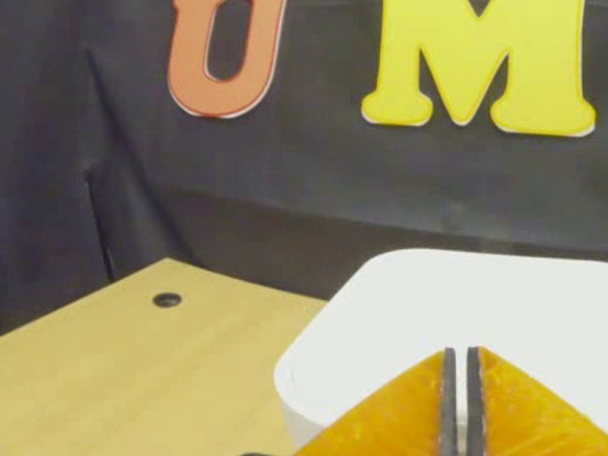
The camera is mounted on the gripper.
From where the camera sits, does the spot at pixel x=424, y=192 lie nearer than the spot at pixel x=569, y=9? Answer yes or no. No.
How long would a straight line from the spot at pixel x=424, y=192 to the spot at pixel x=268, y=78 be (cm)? ~35.3 cm.
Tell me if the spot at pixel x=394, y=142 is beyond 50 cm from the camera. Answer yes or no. Yes.
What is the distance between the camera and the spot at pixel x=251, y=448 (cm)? ~48.2 cm.
